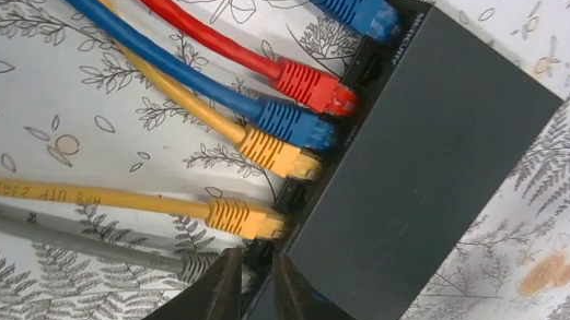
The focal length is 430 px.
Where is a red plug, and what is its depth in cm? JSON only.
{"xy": [307, 84], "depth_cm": 14.8}
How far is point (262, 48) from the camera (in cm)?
15.1
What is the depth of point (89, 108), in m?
0.141
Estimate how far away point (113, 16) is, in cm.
12.1
